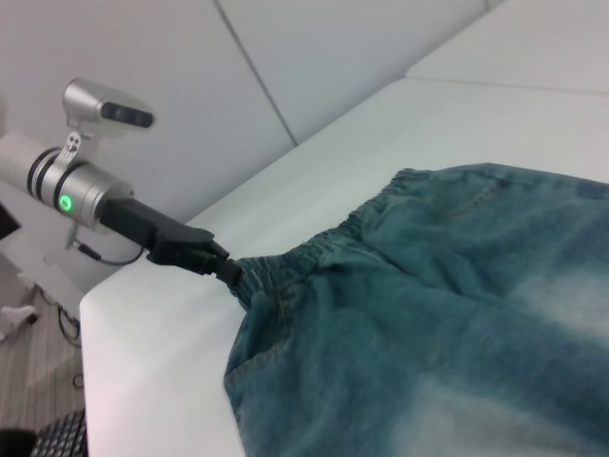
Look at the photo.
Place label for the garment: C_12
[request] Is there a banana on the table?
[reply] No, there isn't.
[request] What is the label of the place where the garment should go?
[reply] The garment should go to C_12.
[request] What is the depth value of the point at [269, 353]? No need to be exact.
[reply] About 49 cm.
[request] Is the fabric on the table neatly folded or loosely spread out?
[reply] Loosely spread out
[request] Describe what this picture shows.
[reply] A robot arm with a small camera mounted on it holds the edge of a blue-green garment spread over a white table.
